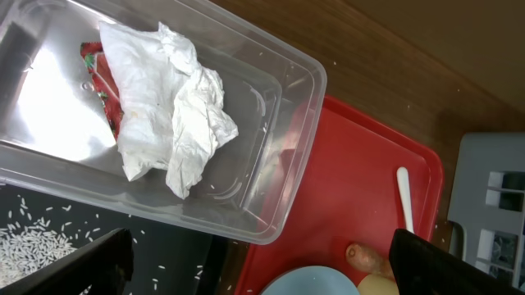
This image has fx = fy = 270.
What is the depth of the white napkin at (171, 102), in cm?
28.2
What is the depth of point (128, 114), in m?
0.267
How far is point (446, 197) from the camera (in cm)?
46.8
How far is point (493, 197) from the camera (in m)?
0.417
